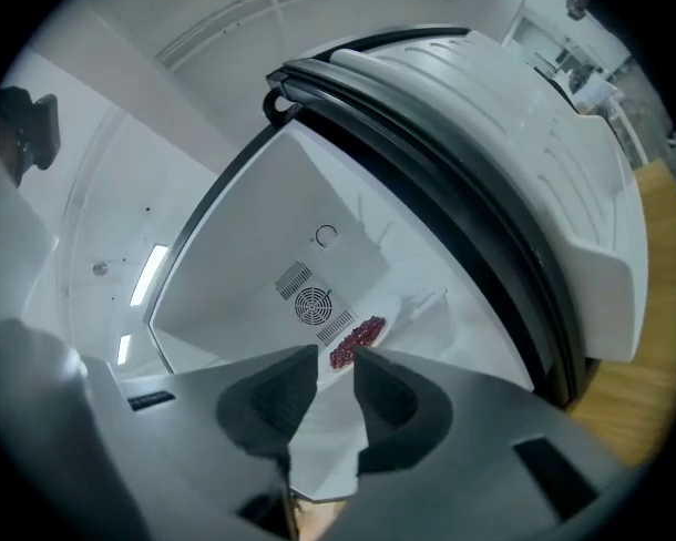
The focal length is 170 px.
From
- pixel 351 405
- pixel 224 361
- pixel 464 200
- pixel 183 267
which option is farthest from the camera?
pixel 351 405

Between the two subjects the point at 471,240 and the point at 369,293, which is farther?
the point at 369,293

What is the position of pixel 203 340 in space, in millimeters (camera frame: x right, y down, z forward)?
(-249, 132, 247)

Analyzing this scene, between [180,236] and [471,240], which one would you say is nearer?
[471,240]

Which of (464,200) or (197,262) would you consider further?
(197,262)

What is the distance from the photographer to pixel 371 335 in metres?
0.176

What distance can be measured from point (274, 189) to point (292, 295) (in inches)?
8.87

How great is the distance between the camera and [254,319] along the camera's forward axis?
0.367 m

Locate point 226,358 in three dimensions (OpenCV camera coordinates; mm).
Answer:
(-213, 171, 265)

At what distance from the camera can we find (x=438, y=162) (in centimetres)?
7.5

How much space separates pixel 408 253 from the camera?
0.173 m

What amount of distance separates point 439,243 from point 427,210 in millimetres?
28

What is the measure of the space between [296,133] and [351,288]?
27.1 cm

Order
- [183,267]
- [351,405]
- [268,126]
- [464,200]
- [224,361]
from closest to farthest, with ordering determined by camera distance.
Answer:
[464,200]
[268,126]
[183,267]
[224,361]
[351,405]

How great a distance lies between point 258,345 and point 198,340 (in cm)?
13.9

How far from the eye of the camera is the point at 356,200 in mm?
174

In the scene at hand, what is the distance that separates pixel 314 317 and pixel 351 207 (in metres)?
0.232

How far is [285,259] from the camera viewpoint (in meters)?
0.354

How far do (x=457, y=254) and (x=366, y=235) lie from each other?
0.177 metres

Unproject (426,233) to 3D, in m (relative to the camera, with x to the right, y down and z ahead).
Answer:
(0.069, -0.029, 0.120)

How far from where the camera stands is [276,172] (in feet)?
0.569

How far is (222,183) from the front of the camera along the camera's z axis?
150mm

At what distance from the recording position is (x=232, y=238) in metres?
0.207
